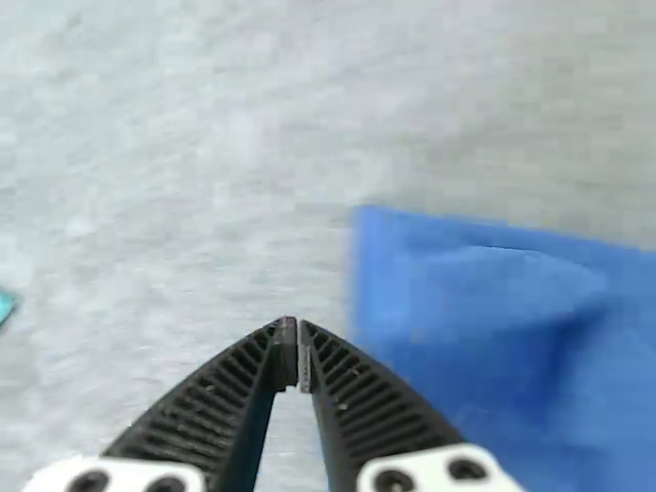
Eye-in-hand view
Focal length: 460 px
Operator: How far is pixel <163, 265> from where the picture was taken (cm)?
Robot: 19.6
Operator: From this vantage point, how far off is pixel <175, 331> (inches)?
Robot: 8.0
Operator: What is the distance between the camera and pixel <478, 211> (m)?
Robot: 0.193
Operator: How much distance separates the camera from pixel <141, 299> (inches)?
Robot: 7.9
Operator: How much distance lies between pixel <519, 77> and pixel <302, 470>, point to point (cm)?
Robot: 19.8
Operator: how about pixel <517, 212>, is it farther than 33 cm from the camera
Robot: No
